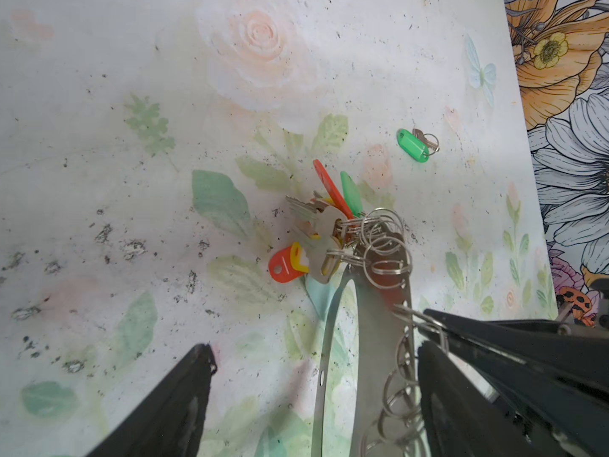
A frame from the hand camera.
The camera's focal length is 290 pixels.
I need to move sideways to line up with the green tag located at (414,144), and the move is 11.4cm right.
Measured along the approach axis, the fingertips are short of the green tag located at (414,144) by 24.6cm.
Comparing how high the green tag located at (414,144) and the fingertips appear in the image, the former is higher.
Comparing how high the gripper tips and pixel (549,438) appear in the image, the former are higher.
